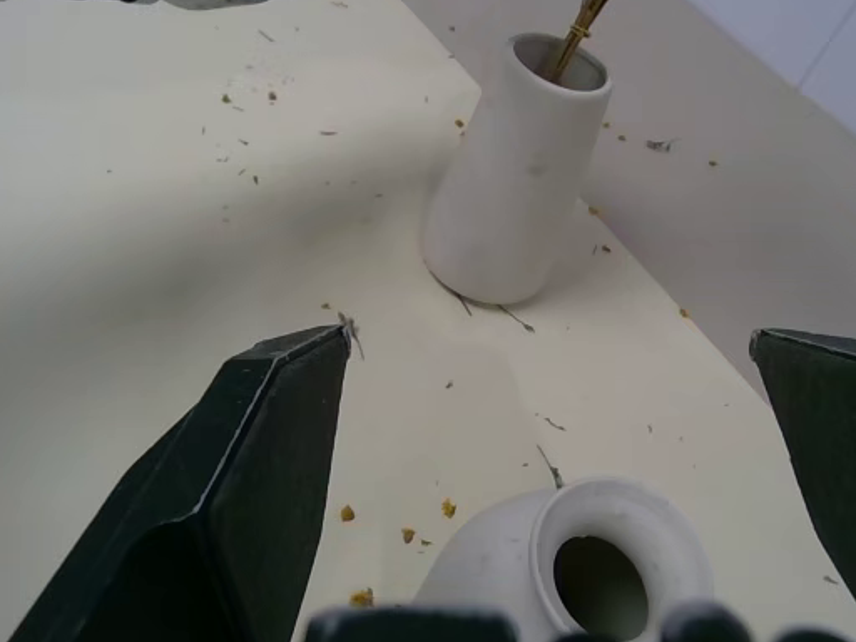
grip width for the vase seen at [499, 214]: 6.4 cm
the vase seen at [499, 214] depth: 33.9 cm
